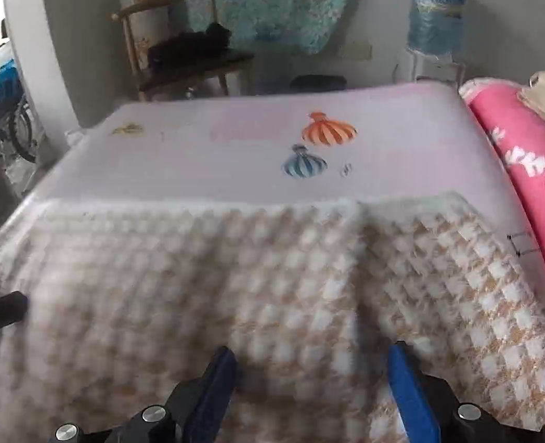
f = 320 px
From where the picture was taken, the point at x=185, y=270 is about 146 millimetres away.
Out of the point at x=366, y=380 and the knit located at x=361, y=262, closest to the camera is the point at x=366, y=380.
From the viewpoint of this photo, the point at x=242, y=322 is 130 millimetres away.
